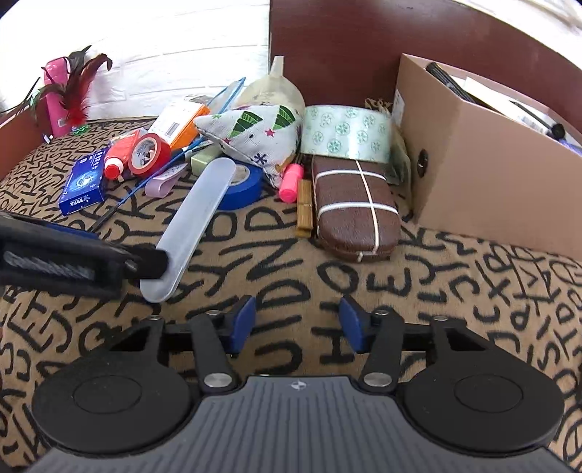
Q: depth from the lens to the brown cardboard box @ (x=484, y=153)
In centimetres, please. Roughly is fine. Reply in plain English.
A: The z-distance from the camera to the brown cardboard box @ (x=484, y=153) is 16 cm.
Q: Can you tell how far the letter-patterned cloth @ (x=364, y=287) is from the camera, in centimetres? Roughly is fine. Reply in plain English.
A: The depth of the letter-patterned cloth @ (x=364, y=287) is 18 cm.
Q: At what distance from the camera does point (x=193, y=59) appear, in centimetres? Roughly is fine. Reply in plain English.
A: The estimated depth of point (x=193, y=59) from the camera is 40 cm.
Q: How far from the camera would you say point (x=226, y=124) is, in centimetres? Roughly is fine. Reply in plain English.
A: The distance between the camera and point (x=226, y=124) comes out to 23 cm.
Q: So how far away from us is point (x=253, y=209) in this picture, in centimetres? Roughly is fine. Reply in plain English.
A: The camera is separated from point (x=253, y=209) by 24 cm.
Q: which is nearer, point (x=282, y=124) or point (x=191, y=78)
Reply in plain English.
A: For point (x=282, y=124) versus point (x=191, y=78), closer to the camera is point (x=282, y=124).
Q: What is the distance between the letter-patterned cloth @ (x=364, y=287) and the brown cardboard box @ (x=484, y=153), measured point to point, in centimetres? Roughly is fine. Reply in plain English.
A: The distance of the letter-patterned cloth @ (x=364, y=287) from the brown cardboard box @ (x=484, y=153) is about 14 cm.
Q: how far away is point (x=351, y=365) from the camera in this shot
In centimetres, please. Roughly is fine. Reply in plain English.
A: From the lens, point (x=351, y=365) is about 14 cm away.
